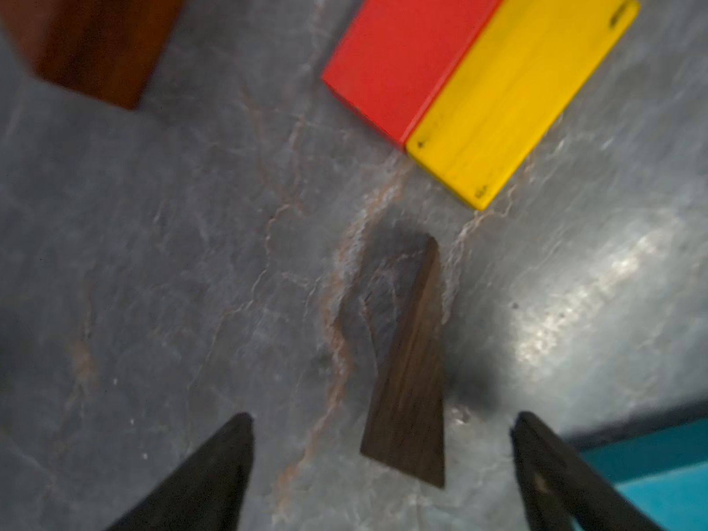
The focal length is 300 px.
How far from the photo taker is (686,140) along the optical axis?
7.9 centimetres

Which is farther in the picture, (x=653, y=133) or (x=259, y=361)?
(x=259, y=361)

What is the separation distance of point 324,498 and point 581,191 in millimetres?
145

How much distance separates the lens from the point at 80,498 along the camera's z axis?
154 millimetres

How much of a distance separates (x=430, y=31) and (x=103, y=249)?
13.9 cm

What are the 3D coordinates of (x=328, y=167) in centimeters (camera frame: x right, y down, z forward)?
(-0.8, -3.1, 10.2)

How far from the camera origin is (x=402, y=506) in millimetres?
119

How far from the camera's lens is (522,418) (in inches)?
3.44

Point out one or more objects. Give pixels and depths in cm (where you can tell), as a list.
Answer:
- dark wedge [409,377]
- red block [404,59]: 7.9 cm

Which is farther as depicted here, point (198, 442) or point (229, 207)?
point (198, 442)

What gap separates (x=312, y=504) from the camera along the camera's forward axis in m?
0.13

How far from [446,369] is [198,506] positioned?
0.08m

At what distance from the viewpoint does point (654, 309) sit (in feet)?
0.29

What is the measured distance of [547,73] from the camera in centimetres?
7.3

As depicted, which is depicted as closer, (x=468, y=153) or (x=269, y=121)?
(x=468, y=153)

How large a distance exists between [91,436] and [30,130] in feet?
0.40

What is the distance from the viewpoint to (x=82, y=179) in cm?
12.3

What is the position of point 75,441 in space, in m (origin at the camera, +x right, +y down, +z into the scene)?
(-0.126, 0.075, 0.148)
